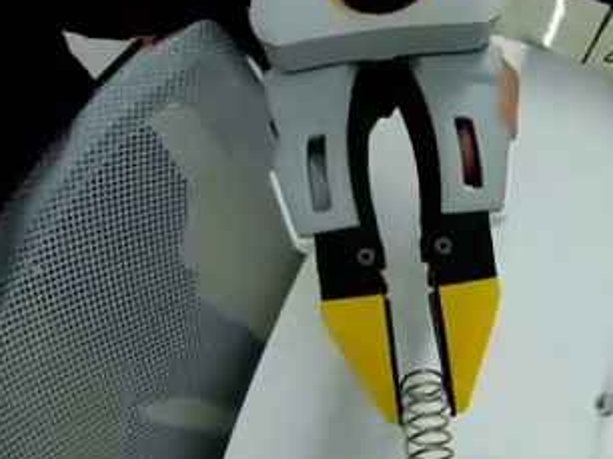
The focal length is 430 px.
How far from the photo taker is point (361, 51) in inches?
5.26

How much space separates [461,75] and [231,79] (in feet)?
0.528

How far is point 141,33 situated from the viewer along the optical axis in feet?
0.793

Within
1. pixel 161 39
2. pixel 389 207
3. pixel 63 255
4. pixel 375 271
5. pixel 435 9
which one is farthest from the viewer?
pixel 389 207

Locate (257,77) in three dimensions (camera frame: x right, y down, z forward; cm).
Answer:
(-3.7, -10.1, 27.0)

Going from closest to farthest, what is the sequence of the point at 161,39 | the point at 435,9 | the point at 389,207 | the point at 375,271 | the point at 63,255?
the point at 435,9 → the point at 375,271 → the point at 63,255 → the point at 161,39 → the point at 389,207

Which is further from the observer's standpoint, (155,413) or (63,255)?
(155,413)

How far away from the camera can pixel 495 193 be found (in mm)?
129

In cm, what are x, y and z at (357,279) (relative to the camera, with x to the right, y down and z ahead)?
(1.6, 1.6, 13.4)

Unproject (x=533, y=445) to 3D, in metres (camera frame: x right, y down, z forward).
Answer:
(0.139, 0.136, 0.214)

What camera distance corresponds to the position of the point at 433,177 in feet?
0.452

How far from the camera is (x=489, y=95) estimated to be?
0.438 feet

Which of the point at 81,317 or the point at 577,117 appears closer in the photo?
the point at 81,317

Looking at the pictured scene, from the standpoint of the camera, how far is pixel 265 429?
256 mm

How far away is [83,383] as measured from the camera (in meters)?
0.218

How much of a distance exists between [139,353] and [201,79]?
0.169 metres

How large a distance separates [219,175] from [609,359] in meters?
0.297

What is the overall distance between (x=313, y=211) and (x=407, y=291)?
169 millimetres

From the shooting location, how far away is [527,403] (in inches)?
9.02

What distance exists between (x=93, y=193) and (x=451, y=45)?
0.190m

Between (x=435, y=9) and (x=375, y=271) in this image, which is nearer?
(x=435, y=9)

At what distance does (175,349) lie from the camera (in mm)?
273

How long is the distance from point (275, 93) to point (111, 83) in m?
0.123
